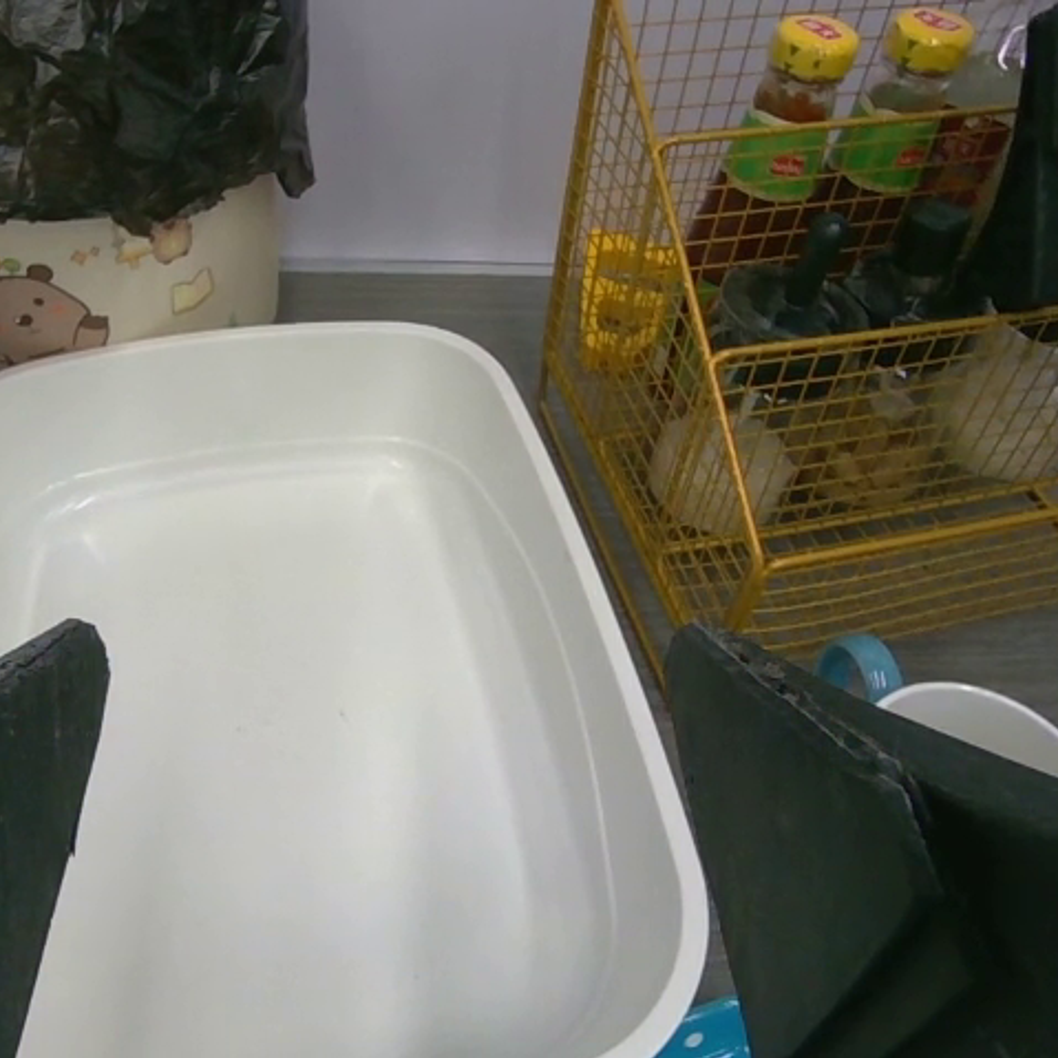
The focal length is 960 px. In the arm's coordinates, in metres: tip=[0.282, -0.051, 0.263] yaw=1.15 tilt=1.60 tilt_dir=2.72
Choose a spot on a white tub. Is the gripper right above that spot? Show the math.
White tub: pixel (383, 871)
Going straight down, the gripper lands at: (393, 1054)
Offset right in the image ≈ -0.005 m
Offset up in the image ≈ 0.066 m
Image right, in the arm's axes = (cos(yaw), sin(yaw)) = (cos(1.15), sin(1.15)) = (0.408, 0.913)
Image up, in the arm's axes = (-sin(yaw), cos(yaw)) = (-0.913, 0.408)
Move = offset right · image right + offset up · image up = -0.005 · (0.408, 0.913) + 0.066 · (-0.913, 0.408) = (-0.062, 0.022) m
Target = tip + move = (0.282, -0.051) + (-0.062, 0.022) = (0.220, -0.029) m
Length of the move = √((-0.062)² + 0.022²) = 0.066 m
Lined up (within 0.02 m)? 0.066 ≥ 0.02, so no
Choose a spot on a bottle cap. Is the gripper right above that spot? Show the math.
Bottle cap: pixel (813, 43)
Going straight down, the gripper lands at: (393, 1054)
Offset right in the image ≈ 0.158 m
Offset up in the image ≈ 0.302 m
Image right, in the arm's axes = (cos(yaw), sin(yaw)) = (cos(1.15), sin(1.15)) = (0.408, 0.913)
Image up, in the arm's axes = (-sin(yaw), cos(yaw)) = (-0.913, 0.408)
Move = offset right · image right + offset up · image up = 0.158 · (0.408, 0.913) + 0.302 · (-0.913, 0.408) = (-0.211, 0.267) m
Target = tip + move = (0.282, -0.051) + (-0.211, 0.267) = (0.071, 0.216) m
Length of the move = √((-0.211)² + 0.267²) = 0.340 m
Lined up (within 0.02 m)? 0.340 ≥ 0.02, so no
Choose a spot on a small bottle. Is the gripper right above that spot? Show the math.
Small bottle: pixel (747, 221)
Going straight down, the gripper lands at: (393, 1054)
Offset right in the image ≈ 0.151 m
Offset up in the image ≈ 0.297 m
Image right, in the arm's axes = (cos(yaw), sin(yaw)) = (cos(1.15), sin(1.15)) = (0.408, 0.913)
Image up, in the arm's axes = (-sin(yaw), cos(yaw)) = (-0.913, 0.408)
Move = offset right · image right + offset up · image up = 0.151 · (0.408, 0.913) + 0.297 · (-0.913, 0.408) = (-0.210, 0.259) m
Target = tip + move = (0.282, -0.051) + (-0.210, 0.259) = (0.072, 0.208) m
Length of the move = √((-0.210)² + 0.259²) = 0.333 m
Lined up (within 0.02 m)? 0.333 ≥ 0.02, so no
